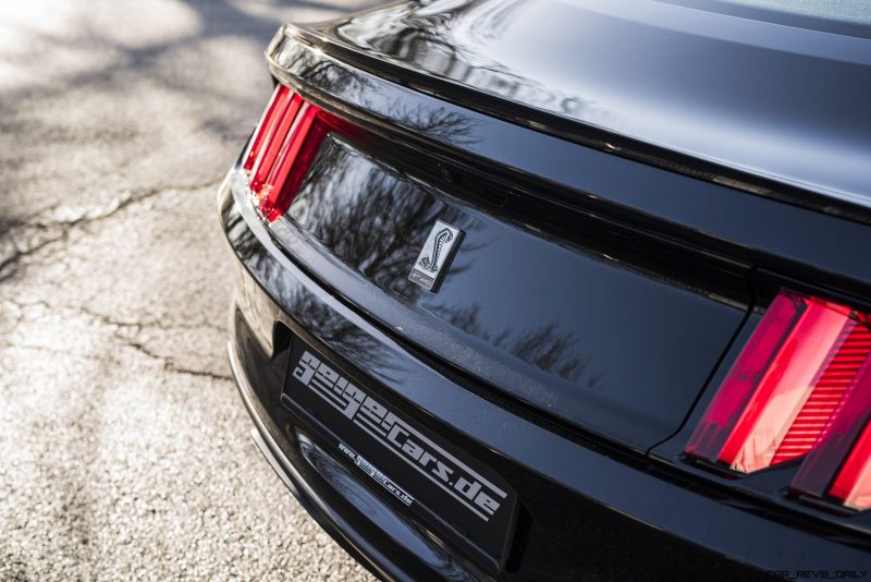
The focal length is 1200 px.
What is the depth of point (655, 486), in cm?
152.4
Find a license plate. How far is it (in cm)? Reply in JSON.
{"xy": [402, 453], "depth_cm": 181.7}
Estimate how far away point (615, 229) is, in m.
1.555
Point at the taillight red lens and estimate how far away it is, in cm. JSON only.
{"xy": [286, 148], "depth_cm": 206.5}
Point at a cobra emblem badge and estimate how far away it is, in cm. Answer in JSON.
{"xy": [436, 255], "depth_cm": 175.4}
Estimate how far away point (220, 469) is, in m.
2.509
